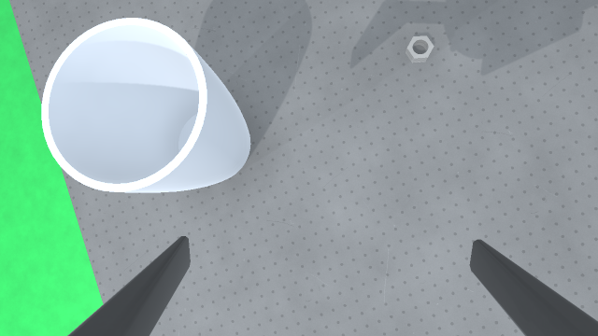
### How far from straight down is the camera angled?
10 deg

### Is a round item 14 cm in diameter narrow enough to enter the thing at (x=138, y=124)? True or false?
false

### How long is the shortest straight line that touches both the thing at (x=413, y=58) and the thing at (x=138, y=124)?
15 cm

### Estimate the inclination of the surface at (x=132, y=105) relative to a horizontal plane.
85 deg

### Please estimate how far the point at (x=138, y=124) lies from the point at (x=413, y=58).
23 cm

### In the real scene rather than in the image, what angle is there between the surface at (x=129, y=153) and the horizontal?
85 deg

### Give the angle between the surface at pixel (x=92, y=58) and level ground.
90 deg

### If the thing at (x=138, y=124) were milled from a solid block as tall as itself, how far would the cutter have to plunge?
13 cm

